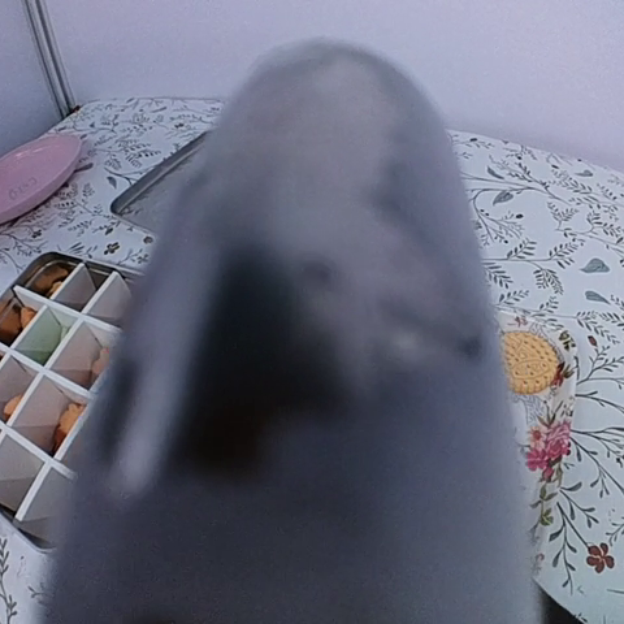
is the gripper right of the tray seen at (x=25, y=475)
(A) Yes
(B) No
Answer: (A)
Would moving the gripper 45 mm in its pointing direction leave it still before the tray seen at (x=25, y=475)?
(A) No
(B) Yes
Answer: (B)
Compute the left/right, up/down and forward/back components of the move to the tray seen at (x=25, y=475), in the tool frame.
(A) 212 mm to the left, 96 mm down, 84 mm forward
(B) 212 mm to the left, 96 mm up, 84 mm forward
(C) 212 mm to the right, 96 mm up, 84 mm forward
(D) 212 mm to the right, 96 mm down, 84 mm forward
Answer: (A)
